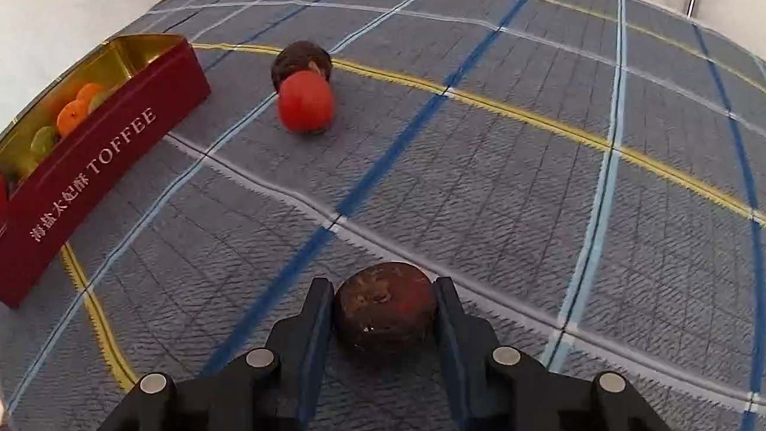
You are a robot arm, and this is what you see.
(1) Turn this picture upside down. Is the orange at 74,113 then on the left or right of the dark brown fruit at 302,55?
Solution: Right
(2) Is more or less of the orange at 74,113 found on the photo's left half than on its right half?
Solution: More
